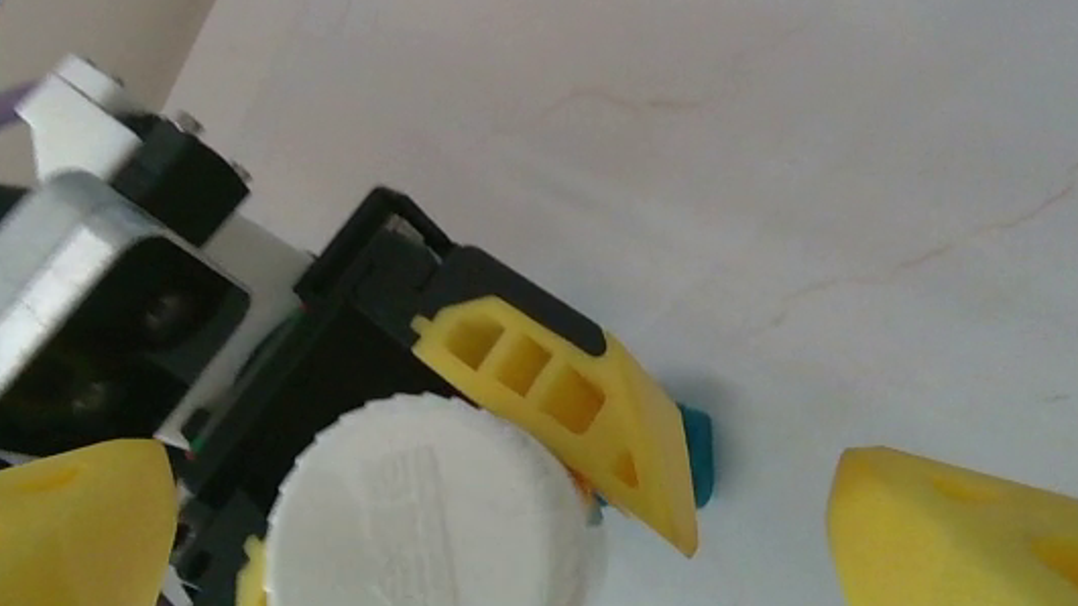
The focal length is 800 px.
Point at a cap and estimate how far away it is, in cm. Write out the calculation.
Pixel: (428, 525)
Endpoints: (267, 539), (584, 539)
Span in pixels = 584 - 267 = 317 px
Actual span ≈ 4.2 cm
Distance from the camera = focal length × actual span / span in pixels = 800 × 4.2 / 317 = 10.6 cm
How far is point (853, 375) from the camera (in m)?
0.302
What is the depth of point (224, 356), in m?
0.180
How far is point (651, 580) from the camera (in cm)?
32.4
